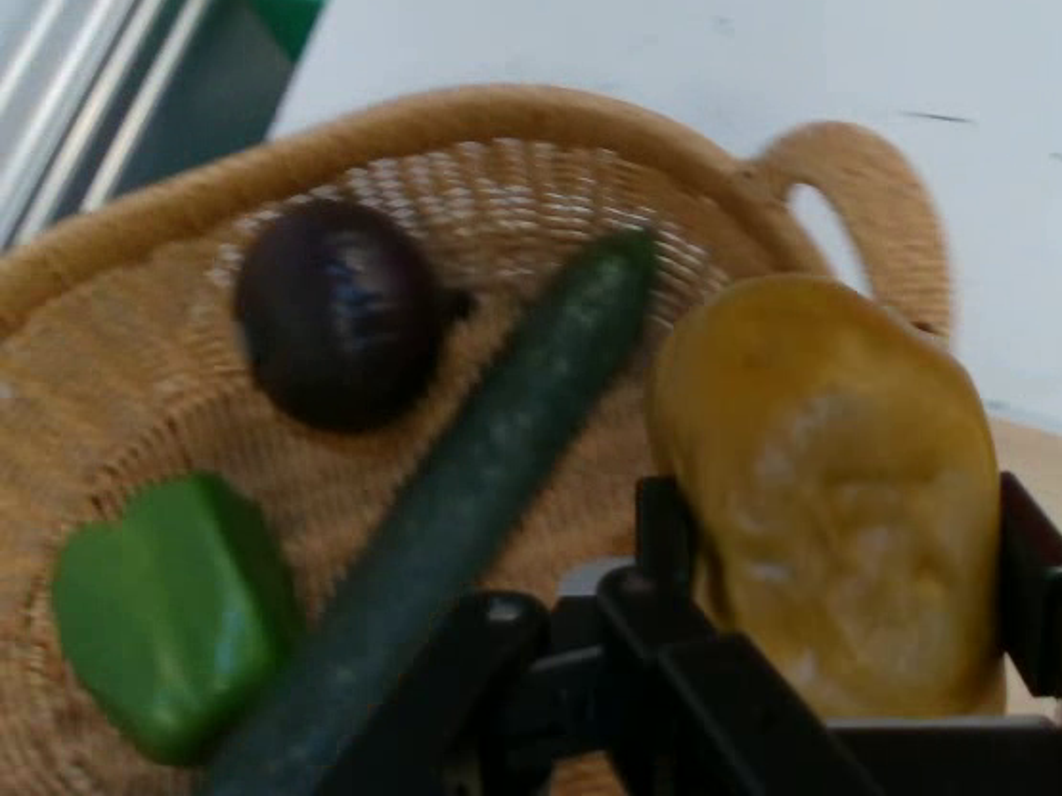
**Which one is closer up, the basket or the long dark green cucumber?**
the long dark green cucumber

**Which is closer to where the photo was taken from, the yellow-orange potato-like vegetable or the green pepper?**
the yellow-orange potato-like vegetable

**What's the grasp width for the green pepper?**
7.9 cm

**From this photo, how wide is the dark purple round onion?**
7.5 cm

